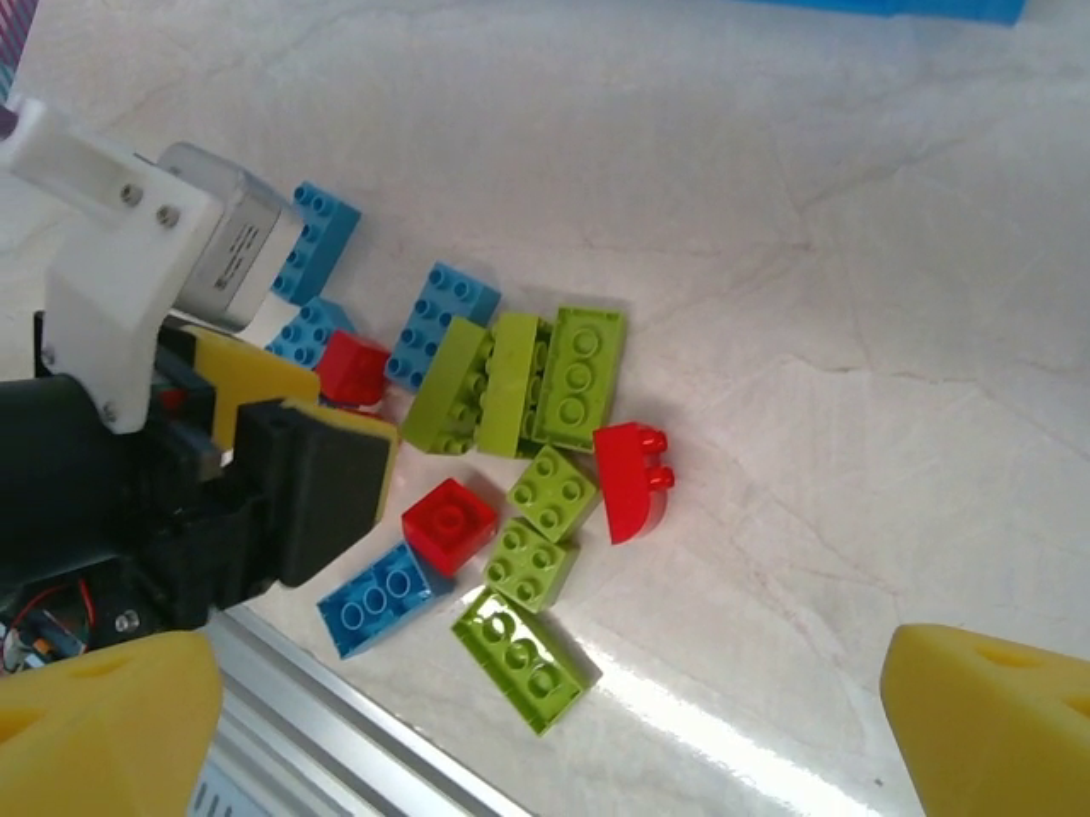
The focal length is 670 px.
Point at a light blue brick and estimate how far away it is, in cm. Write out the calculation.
Pixel: (452, 297)
Endpoints: (413, 390), (469, 277)
Span in pixels = √((469 − 413)² + (390 − 277)²) = 126 px
True span ≈ 6.1 cm
Depth = focal length × true span ÷ span in pixels = 670 × 6.1 ÷ 126 = 32.4 cm
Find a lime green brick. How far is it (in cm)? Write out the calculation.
Pixel: (528, 662)
Endpoints: (475, 601), (567, 709)
Span in pixels = √((567 − 475)² + (709 − 601)²) = 142 px
True span ≈ 6.3 cm
Depth = focal length × true span ÷ span in pixels = 670 × 6.3 ÷ 142 = 29.7 cm
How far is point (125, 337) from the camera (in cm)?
17.3
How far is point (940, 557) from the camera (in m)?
0.25
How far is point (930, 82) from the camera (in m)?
0.27
